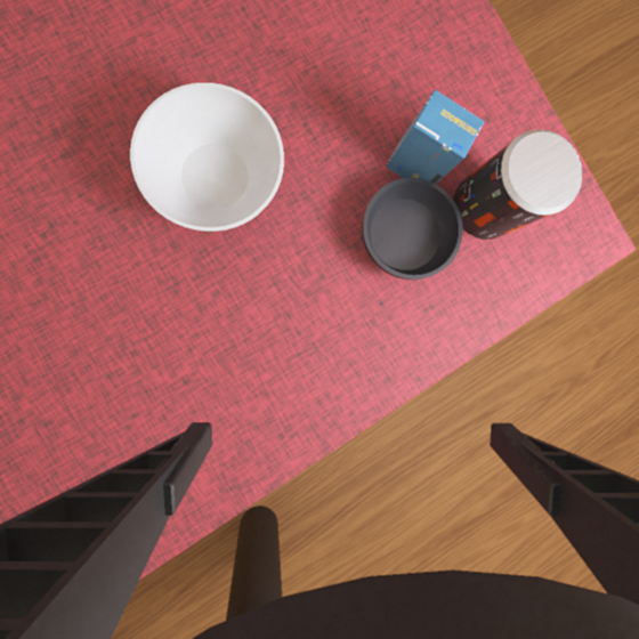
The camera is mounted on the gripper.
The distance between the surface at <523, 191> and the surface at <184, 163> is 0.321 meters.
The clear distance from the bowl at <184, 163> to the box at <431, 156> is 0.111 meters.
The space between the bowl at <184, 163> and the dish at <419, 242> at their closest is 0.089 meters.
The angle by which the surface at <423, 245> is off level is 0°.
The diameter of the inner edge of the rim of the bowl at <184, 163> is 0.130 meters.
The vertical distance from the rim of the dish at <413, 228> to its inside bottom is 0.027 meters.
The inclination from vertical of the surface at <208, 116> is 36°.
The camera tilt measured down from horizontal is 83°.
